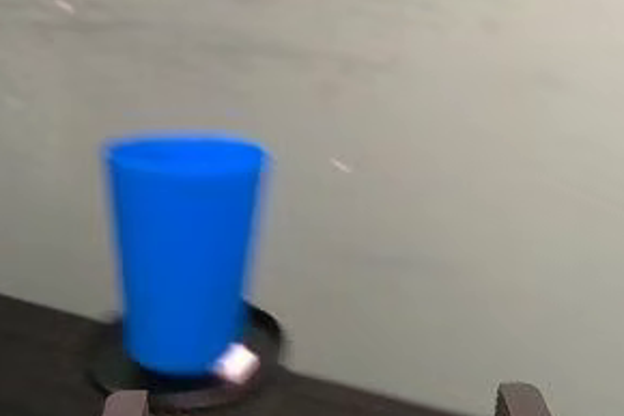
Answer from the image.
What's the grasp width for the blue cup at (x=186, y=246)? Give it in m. around 0.049 metres
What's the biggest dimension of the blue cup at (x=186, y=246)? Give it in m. around 0.094 metres
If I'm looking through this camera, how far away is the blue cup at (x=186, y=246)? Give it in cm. around 29.3 centimetres
